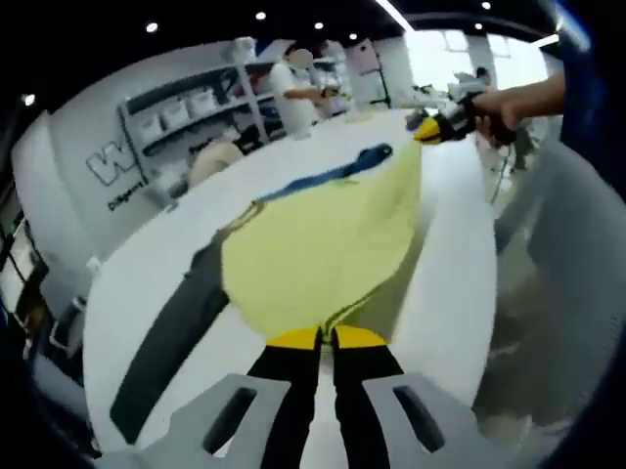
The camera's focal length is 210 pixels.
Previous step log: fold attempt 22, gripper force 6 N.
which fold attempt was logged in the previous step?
attempt 22
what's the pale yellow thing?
a piece of fabric, likely a garment
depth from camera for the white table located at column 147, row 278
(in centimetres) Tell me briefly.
It's roughly 36.3 centimeters from the lens.
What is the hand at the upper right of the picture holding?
It's holding a black gripper tool with a yellow tip.
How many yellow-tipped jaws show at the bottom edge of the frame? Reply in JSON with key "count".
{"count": 2}
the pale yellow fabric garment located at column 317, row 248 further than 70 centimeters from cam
no
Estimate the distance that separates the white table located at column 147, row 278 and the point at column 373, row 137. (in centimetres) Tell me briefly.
Just about 95.6 centimeters.
